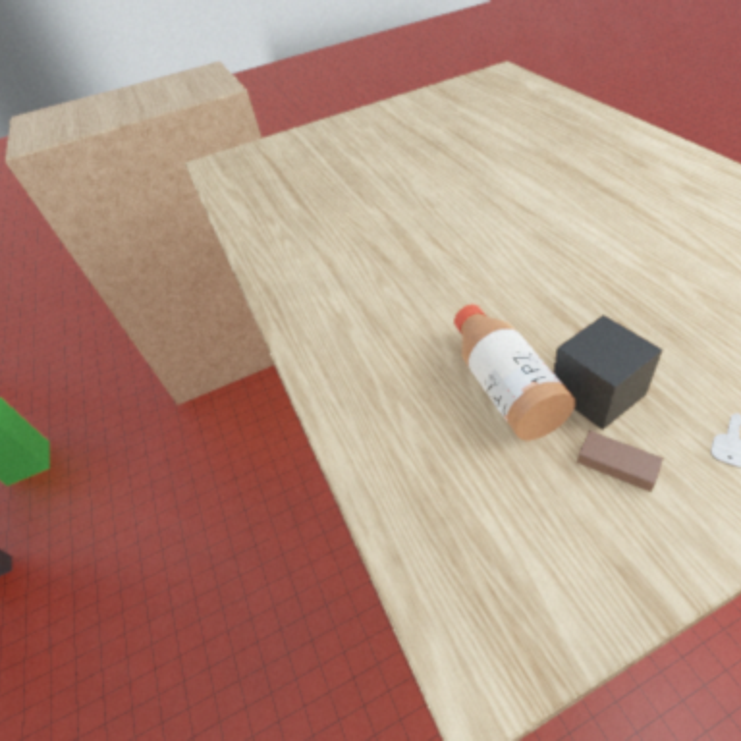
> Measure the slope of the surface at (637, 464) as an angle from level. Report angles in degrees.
1
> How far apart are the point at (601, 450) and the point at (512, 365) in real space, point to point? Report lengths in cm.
9
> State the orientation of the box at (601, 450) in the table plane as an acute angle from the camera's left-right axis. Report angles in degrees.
34
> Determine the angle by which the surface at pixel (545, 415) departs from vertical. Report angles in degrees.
0
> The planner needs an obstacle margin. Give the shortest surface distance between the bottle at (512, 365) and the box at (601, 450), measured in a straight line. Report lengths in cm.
2
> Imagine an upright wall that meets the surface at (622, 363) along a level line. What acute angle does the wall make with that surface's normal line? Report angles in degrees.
1
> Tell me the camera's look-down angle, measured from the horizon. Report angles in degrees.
47
